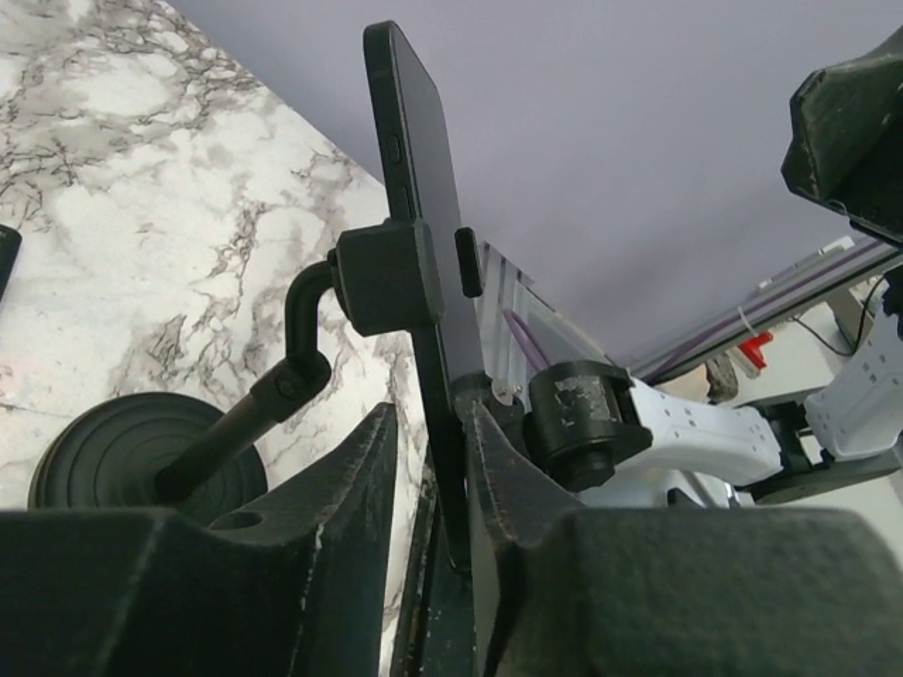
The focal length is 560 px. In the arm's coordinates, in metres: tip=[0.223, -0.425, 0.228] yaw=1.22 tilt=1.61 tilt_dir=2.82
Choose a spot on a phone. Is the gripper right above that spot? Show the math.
Phone: pixel (418, 175)
Where the gripper would land: (431, 415)
Error right in the picture ≈ -0.034 m
Error up in the picture ≈ 0.039 m
Picture right, in the arm's axes = (cos(yaw), sin(yaw)) = (cos(1.22), sin(1.22)) = (0.344, 0.939)
Picture up, in the arm's axes = (-sin(yaw), cos(yaw)) = (-0.939, 0.344)
Move = error right · picture right + error up · picture up = -0.034 · (0.344, 0.939) + 0.039 · (-0.939, 0.344) = (-0.048, -0.019) m
New position = tip + move = (0.223, -0.425) + (-0.048, -0.019) = (0.175, -0.444) m
Length of the move = √((-0.048)² + (-0.019)²) = 0.052 m
Lined up (within 0.02 m)? 0.052 ≥ 0.02, so no
